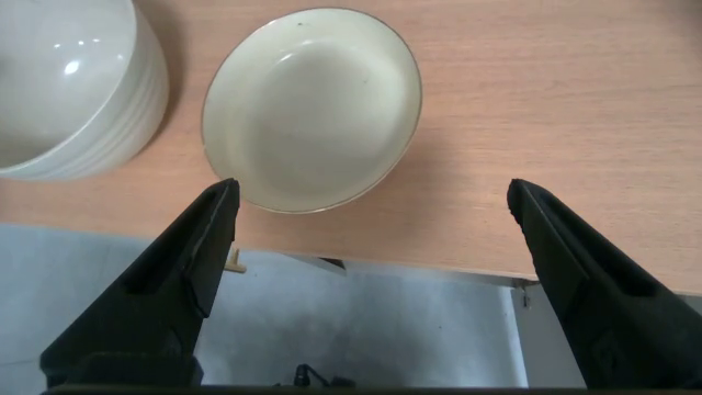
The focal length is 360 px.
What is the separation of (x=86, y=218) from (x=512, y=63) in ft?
1.127

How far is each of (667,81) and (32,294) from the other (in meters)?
0.808

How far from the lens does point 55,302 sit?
589mm

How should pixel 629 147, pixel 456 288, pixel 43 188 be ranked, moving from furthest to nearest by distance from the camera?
pixel 456 288, pixel 43 188, pixel 629 147

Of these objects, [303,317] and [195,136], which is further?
[303,317]

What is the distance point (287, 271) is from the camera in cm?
101.7

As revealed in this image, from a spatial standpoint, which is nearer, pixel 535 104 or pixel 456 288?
pixel 535 104

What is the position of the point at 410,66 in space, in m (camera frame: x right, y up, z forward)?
(0.040, 0.087, 0.239)

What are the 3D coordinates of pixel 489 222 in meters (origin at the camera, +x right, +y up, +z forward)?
(0.084, -0.015, 0.217)

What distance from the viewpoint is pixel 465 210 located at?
0.223 metres

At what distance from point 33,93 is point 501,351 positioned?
0.948 meters

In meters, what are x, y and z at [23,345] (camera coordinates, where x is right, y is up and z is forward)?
(-0.509, -0.231, 0.552)

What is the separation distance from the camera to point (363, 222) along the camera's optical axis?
0.232 meters

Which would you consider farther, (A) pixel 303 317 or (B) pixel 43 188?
(A) pixel 303 317

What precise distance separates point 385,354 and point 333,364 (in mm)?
140

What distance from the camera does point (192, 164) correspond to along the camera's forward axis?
0.277 meters

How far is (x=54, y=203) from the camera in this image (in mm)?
291

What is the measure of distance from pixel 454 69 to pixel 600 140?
106 millimetres

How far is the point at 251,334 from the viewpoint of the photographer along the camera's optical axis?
100.7 centimetres

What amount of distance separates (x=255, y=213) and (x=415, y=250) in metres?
0.112

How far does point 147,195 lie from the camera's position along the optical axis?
10.80 inches

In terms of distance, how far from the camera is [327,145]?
259mm

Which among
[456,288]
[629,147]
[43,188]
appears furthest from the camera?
[456,288]
